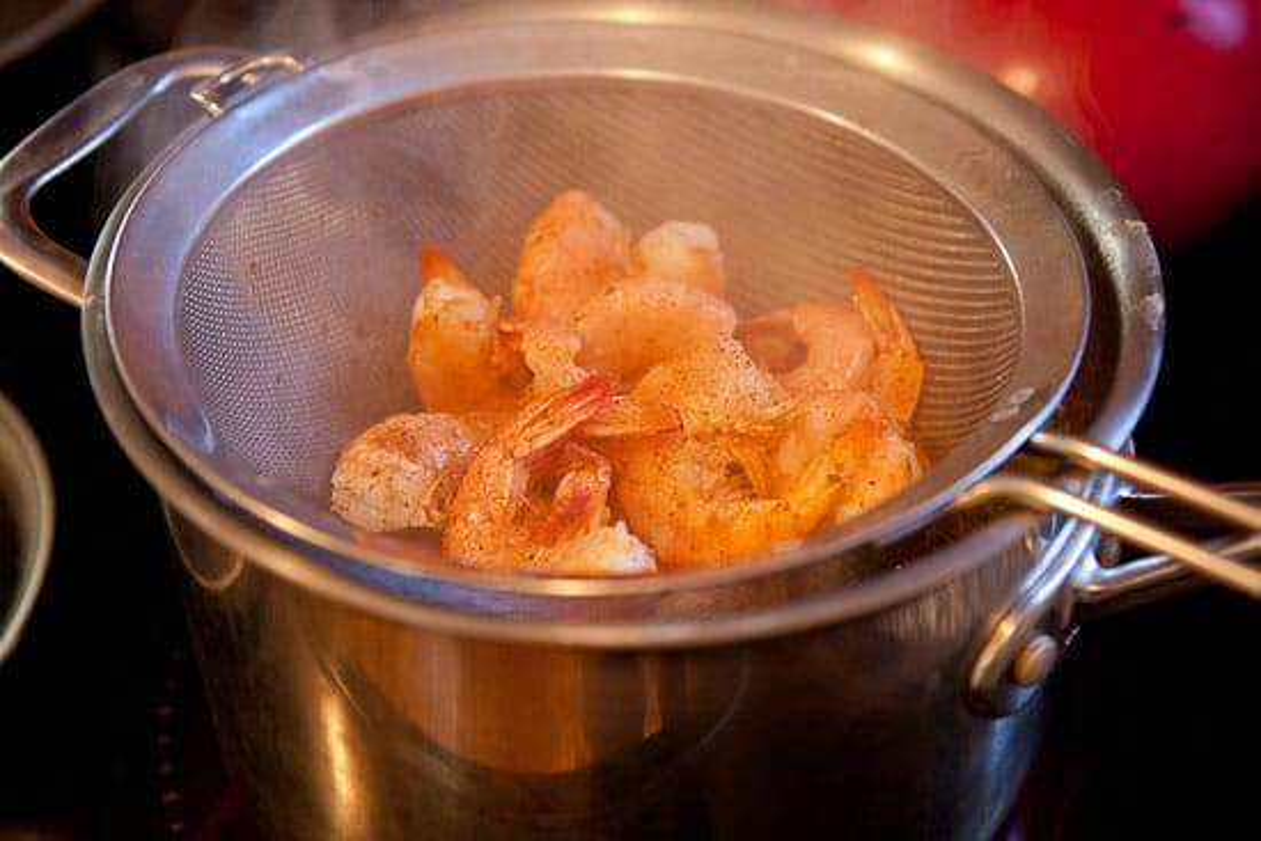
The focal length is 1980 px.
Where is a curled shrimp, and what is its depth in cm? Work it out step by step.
Position in the image: (714, 500)
Edge pixels: (615, 489), (831, 512)
Span in the image = √((831 − 615)² + (512 − 489)²) = 217 px
Physical span ≈ 4.3 cm
Depth = focal length × physical span / span in the image = 1980 × 4.3 / 217 = 39.2 cm
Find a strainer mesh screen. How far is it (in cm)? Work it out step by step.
Position in the image: (480, 198)
Edge pixels: (184, 280), (961, 211)
Span in the image = √((961 − 184)² + (280 − 211)²) = 780 px
Physical span ≈ 18.3 cm
Depth = focal length × physical span / span in the image = 1980 × 18.3 / 780 = 46.5 cm
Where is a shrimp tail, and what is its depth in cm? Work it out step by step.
Position in the image: (888, 349)
Edge pixels: (860, 269), (909, 420)
Span in the image = √((909 − 860)² + (420 − 269)²) = 159 px
Physical span ≈ 3.5 cm
Depth = focal length × physical span / span in the image = 1980 × 3.5 / 159 = 43.6 cm
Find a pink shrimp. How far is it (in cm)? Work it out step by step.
Position in the image: (542, 496)
Edge pixels: (519, 569), (583, 381)
Span in the image = √((583 − 519)² + (569 − 381)²) = 199 px
Physical span ≈ 3.9 cm
Depth = focal length × physical span / span in the image = 1980 × 3.9 / 199 = 38.8 cm
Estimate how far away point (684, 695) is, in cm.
33.6
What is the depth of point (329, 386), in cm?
45.8
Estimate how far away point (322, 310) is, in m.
0.464
